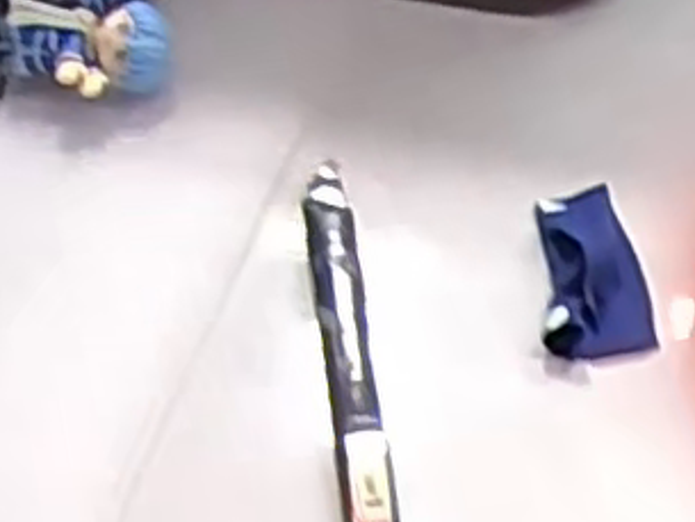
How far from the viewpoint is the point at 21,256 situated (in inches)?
17.27

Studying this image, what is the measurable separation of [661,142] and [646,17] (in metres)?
0.05

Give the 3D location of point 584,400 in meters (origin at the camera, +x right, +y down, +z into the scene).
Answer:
(0.068, 0.040, 0.392)

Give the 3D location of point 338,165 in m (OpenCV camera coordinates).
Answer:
(-0.003, -0.030, 0.442)

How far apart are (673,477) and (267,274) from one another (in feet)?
0.44

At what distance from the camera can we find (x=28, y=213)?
44.8 cm

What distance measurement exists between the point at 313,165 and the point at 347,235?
0.03 metres

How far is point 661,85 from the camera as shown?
48.7 cm

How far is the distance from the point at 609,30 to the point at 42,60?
19.7 centimetres

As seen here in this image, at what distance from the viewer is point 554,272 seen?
41.2 centimetres

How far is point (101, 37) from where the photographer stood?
1.505 ft

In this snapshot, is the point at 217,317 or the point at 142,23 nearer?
the point at 217,317

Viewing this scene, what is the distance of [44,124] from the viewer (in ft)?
1.53

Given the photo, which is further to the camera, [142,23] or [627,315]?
[142,23]

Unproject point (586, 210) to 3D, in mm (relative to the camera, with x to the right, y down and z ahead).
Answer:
(74, -15, 429)

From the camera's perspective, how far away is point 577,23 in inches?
19.72

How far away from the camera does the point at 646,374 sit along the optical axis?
39.5 cm

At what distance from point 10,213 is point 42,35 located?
0.06m

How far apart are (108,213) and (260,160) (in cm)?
5.2

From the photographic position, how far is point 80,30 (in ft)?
1.51
